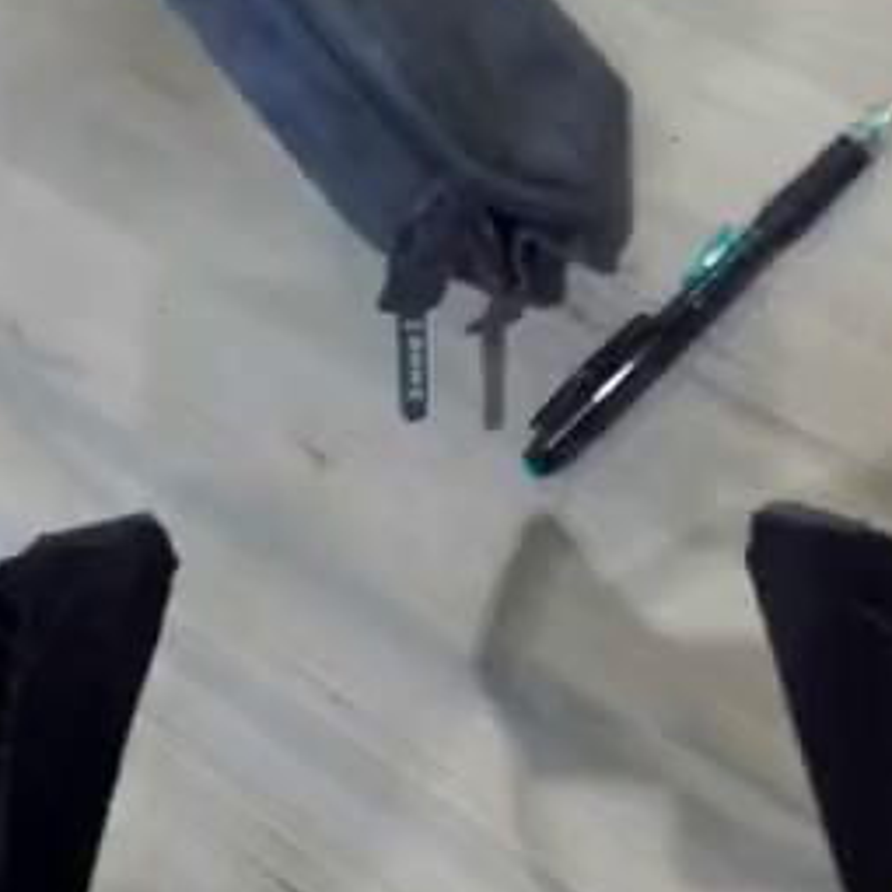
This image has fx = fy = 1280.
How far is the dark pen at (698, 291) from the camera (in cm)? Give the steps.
Physical size ≈ 14.0 cm
Edge pixels: (526, 465), (884, 106)
Apparent size = √((884 − 526)² + (465 − 106)²) = 507 px
Depth = focal length × physical size / apparent size = 1280 × 14.0 / 507 = 35.3 cm
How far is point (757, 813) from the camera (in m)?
0.364
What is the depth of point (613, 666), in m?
0.376
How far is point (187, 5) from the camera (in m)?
0.343
